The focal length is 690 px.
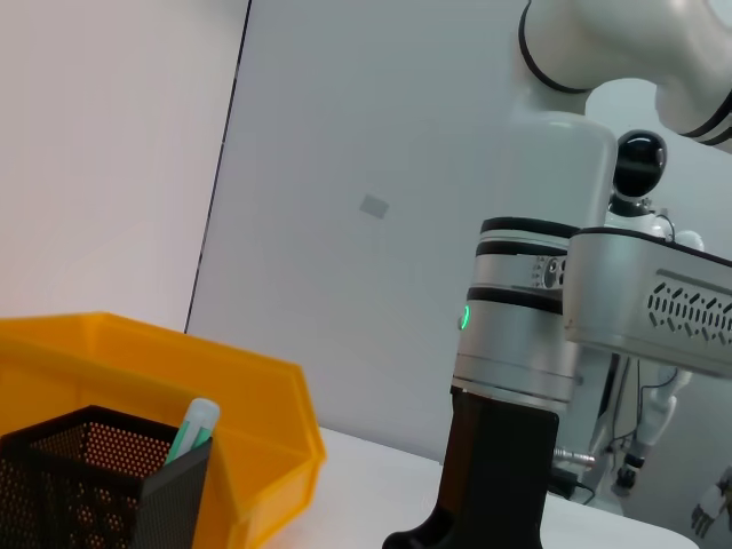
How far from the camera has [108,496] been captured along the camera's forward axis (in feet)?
0.958

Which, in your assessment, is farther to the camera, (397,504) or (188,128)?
(188,128)

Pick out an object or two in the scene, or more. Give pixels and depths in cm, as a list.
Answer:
- stick [192,424]: 34.8 cm
- holder [93,486]: 29.3 cm
- trash can [173,390]: 39.8 cm

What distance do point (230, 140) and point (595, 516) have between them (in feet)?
1.893

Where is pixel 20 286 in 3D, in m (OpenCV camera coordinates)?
(-0.283, 0.007, 0.589)

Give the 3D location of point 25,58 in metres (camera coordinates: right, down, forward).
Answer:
(-0.256, -0.168, 0.541)

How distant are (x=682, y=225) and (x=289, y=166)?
211.8cm

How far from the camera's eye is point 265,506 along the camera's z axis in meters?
0.430

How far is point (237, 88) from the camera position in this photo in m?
0.838

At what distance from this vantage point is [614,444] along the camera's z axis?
2.338 metres

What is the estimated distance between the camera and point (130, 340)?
0.559 meters

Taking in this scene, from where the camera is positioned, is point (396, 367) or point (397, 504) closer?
point (397, 504)

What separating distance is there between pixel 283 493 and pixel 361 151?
456mm

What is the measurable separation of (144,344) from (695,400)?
8.075 ft

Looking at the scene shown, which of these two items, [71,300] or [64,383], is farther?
[71,300]

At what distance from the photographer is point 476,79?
778 millimetres

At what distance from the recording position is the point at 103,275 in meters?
0.688

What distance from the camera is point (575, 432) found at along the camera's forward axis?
2.419 m
